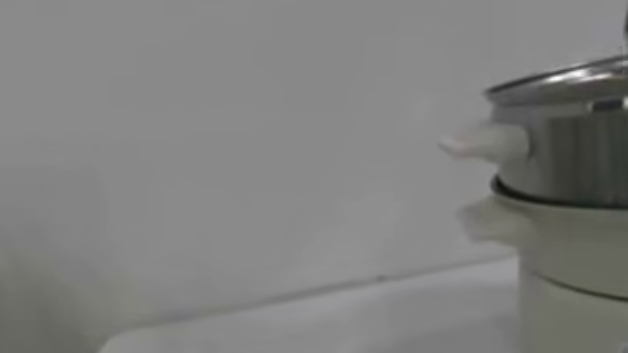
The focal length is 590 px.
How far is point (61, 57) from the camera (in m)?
0.718
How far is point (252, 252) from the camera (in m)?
0.756
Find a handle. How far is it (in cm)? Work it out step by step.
Pixel: (491, 141)
Endpoints: (447, 136), (529, 147)
Span in pixels = sqrt((529 - 447)^2 + (147 - 136)^2) = 83 px
True span ≈ 5.9 cm
Depth = focal length * true span / span in pixels = 590 * 5.9 / 83 = 41.9 cm
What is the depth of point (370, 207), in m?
0.732
